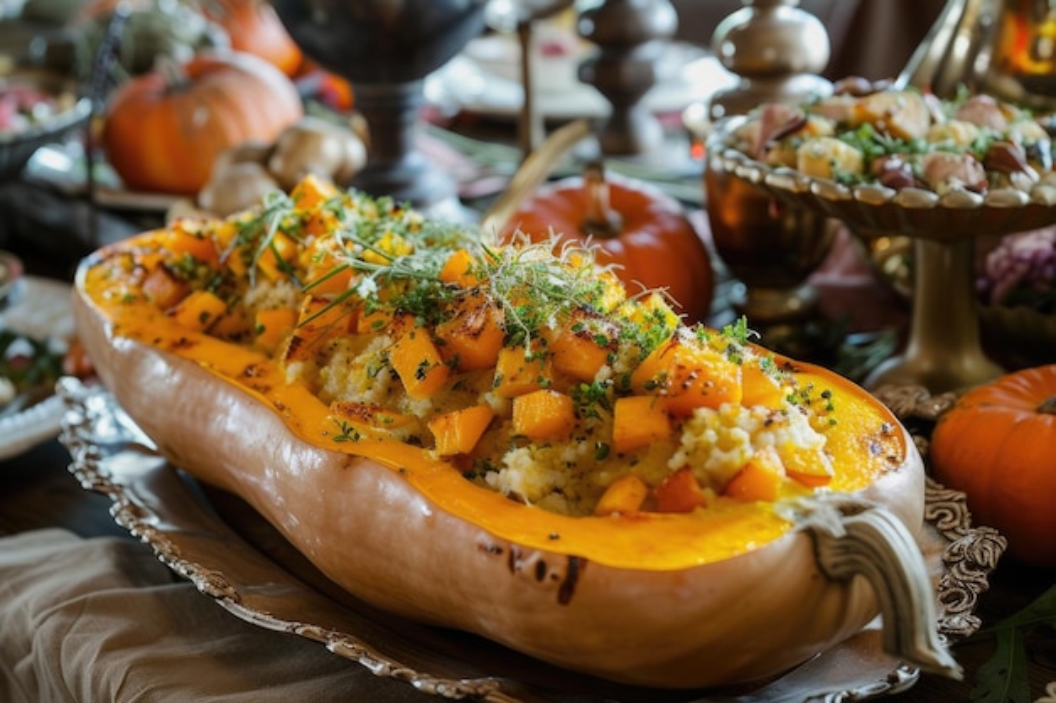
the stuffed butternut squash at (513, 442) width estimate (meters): 0.120
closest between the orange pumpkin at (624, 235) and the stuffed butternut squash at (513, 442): stuffed butternut squash
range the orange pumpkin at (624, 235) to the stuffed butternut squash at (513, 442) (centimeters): 29.0
